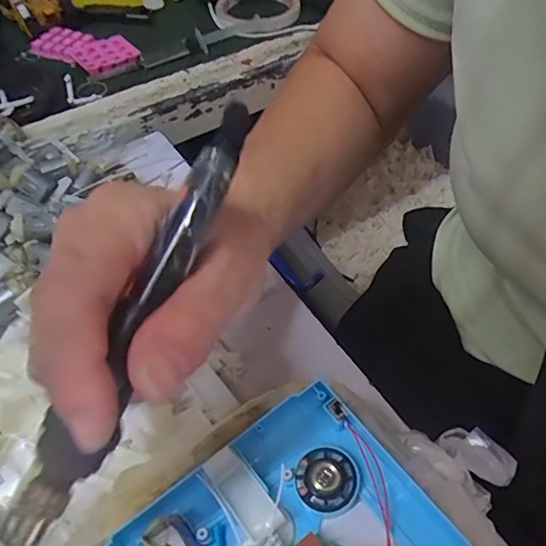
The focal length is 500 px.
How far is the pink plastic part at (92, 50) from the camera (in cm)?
52.3
